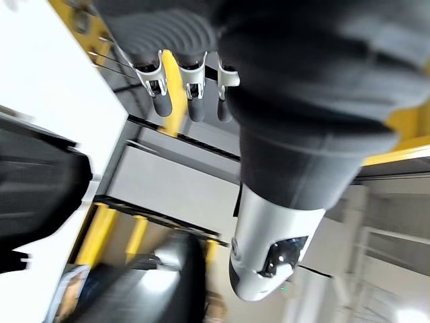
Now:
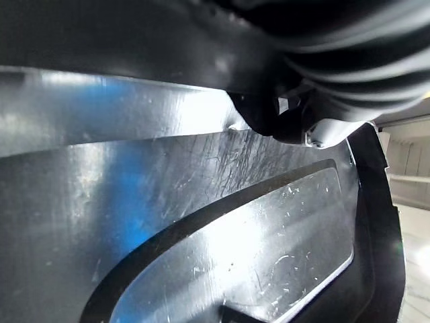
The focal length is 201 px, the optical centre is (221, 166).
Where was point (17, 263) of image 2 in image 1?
out of view
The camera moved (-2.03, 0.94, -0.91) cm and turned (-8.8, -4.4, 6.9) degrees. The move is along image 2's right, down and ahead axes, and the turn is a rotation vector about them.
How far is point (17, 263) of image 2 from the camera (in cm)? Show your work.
Same point in image 1: out of view, so can't triangulate
Depth by eye ≈ 8.1 cm
